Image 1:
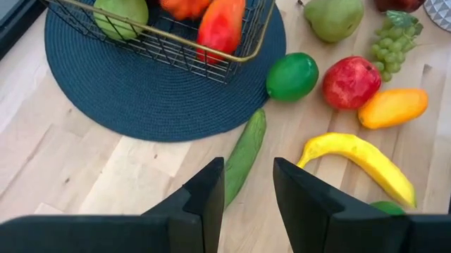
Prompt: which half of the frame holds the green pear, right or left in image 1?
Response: right

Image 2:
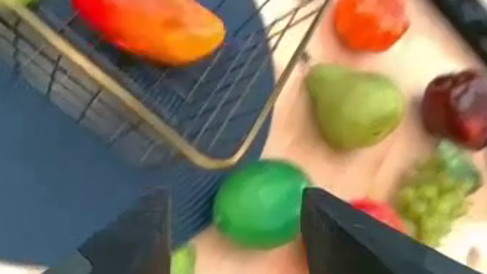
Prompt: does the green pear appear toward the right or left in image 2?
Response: right

